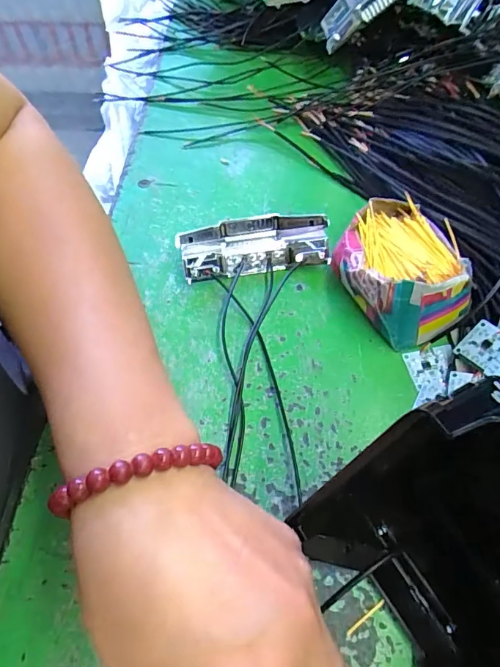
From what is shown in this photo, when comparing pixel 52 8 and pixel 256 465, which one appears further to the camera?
pixel 52 8

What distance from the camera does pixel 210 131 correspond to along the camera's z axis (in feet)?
1.238

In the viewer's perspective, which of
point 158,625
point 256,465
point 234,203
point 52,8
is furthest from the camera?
point 52,8

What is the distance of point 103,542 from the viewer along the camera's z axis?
148 millimetres

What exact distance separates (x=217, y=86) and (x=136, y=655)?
0.419 metres

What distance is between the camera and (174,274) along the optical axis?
0.306m

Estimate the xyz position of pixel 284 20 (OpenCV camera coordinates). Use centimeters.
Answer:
(3.1, -28.3, 40.8)

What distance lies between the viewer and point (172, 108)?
398 mm

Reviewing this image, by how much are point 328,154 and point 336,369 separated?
0.625 feet

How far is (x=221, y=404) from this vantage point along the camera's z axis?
0.846 feet

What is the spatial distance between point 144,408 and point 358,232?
178 mm

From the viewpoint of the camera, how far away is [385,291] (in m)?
0.253

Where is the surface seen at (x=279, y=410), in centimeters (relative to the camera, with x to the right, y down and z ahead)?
(1.7, 4.3, 25.6)

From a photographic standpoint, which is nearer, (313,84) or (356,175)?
(356,175)

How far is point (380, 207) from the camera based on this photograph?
0.303 m

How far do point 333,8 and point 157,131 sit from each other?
0.175m

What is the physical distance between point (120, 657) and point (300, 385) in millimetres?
158

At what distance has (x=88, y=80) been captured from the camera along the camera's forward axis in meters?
0.820

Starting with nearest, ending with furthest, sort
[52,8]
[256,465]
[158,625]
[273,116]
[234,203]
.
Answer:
[158,625]
[256,465]
[234,203]
[273,116]
[52,8]

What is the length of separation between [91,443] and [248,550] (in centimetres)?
6.7

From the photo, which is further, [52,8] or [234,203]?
[52,8]

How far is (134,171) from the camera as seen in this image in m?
0.355

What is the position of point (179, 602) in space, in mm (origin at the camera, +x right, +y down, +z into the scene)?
(-22, 83, 140)
